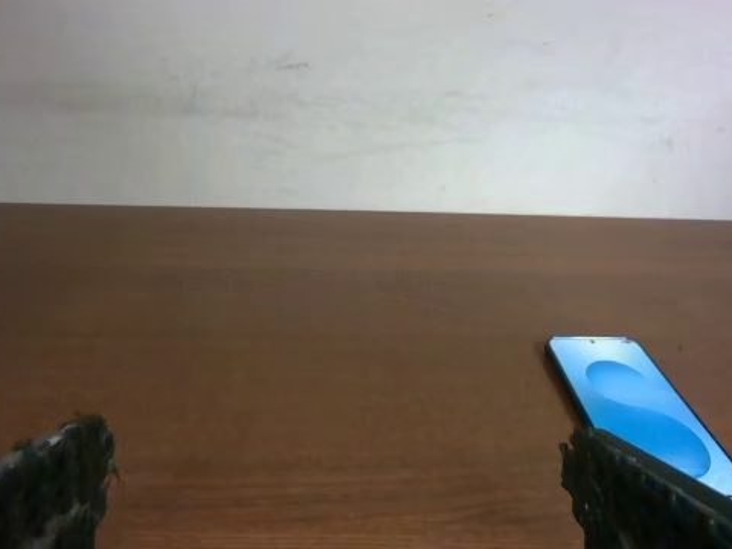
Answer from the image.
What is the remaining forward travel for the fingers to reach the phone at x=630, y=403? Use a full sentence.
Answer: To be level with the phone at x=630, y=403, the gripper must still advance 19.4 cm.
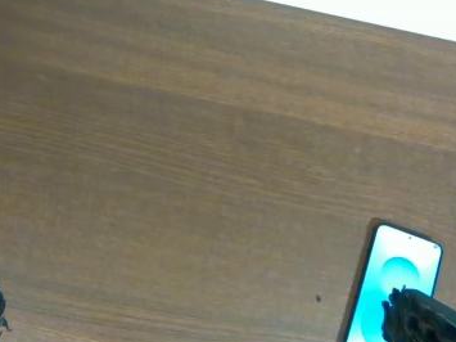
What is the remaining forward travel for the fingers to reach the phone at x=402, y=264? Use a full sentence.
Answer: To be level with the phone at x=402, y=264, the gripper must still advance 28.5 cm.
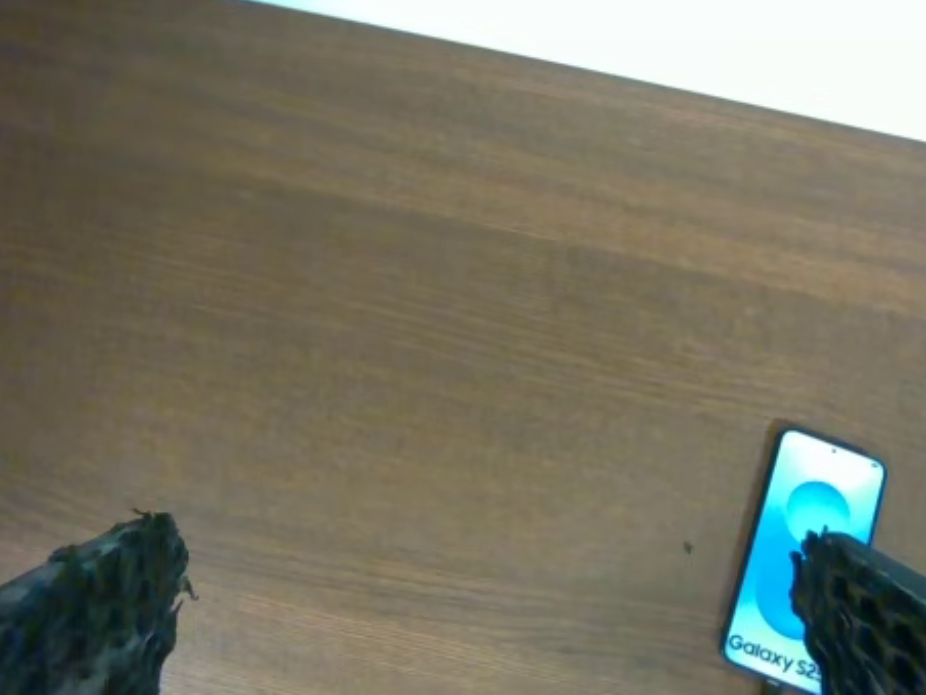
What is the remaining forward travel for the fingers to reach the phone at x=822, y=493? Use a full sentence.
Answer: To be level with the phone at x=822, y=493, the gripper must still advance 28.5 cm.
